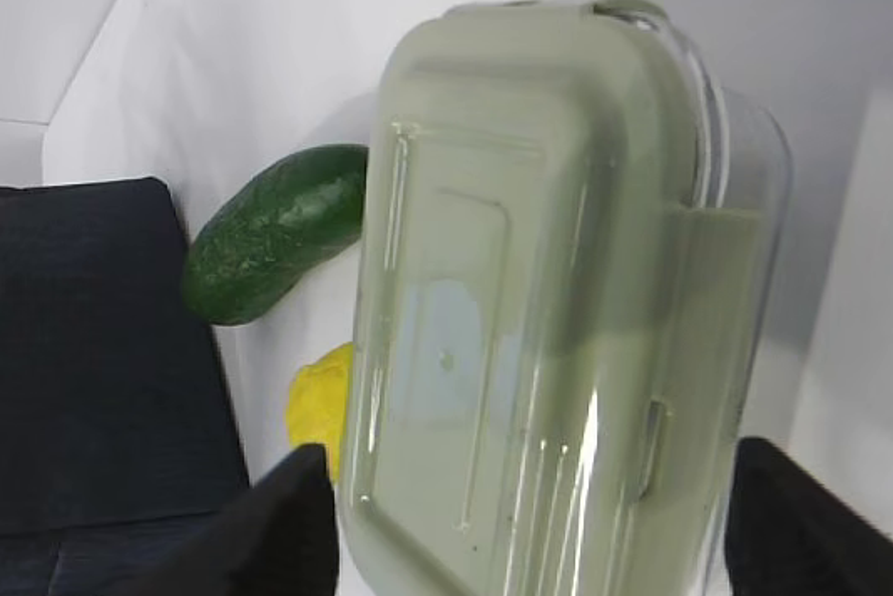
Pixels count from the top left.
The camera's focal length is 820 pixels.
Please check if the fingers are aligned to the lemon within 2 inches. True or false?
false
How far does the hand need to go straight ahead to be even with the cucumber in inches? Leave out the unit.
7.3
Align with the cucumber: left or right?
left
